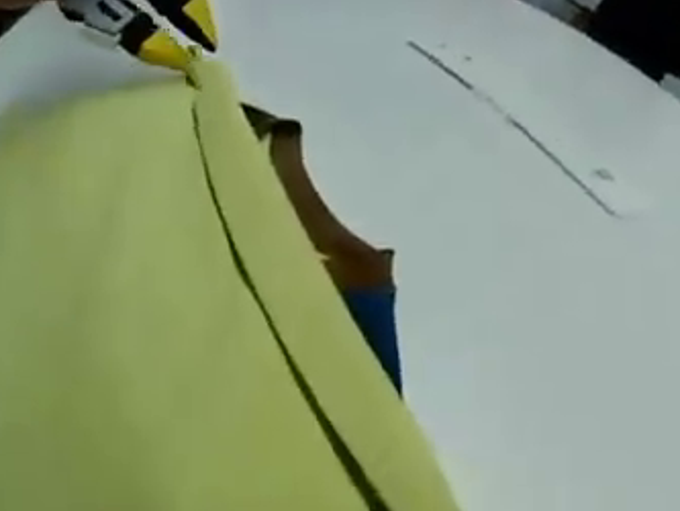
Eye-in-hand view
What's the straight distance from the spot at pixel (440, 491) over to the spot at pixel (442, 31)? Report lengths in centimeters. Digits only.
52.8
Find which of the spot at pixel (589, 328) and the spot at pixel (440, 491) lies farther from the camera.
spot at pixel (589, 328)
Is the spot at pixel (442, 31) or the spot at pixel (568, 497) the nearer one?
spot at pixel (568, 497)
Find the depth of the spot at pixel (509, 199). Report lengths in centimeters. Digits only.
23.7
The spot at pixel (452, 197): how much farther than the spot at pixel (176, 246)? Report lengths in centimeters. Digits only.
5.0
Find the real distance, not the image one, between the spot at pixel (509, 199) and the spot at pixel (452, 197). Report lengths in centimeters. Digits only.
3.7
